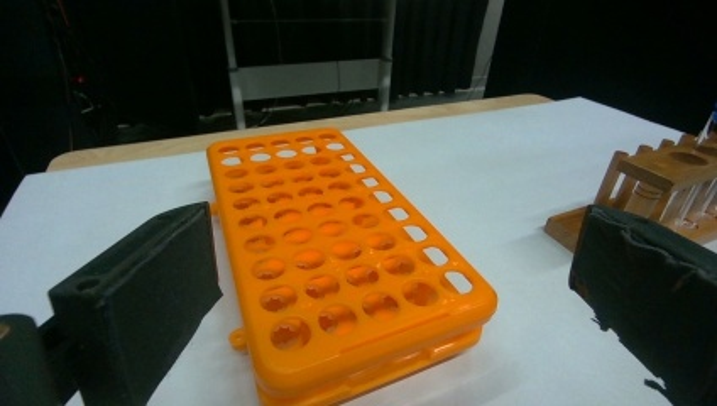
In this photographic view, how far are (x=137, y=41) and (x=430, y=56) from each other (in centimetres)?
171.6

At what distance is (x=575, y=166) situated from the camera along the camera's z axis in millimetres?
424

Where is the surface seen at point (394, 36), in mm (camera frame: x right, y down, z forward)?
(224, -1039, 2274)

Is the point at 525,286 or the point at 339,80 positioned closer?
the point at 525,286

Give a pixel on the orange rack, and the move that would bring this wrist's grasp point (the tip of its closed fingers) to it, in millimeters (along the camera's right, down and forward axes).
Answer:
(339, 254), offset (-21, 23, 104)

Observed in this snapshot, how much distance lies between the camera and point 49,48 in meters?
1.11

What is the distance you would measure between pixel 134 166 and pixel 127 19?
147.4 cm

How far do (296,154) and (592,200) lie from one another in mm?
293

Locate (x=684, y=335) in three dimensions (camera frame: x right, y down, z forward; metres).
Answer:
(0.055, 0.022, 0.062)

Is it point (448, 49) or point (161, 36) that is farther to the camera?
point (448, 49)

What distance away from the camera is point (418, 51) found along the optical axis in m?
2.40

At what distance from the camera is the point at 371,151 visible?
43.6 centimetres

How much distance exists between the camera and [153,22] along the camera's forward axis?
1.43 m

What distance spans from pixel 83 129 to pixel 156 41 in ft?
1.48

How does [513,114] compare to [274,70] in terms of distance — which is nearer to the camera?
[513,114]

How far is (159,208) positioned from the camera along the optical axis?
1.056 ft

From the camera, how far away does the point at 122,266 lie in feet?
0.20

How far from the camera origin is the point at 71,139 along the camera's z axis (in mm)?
1254

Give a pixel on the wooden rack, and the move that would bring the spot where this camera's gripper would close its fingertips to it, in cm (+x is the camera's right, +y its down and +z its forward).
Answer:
(668, 181), offset (18.1, -2.1, 11.0)
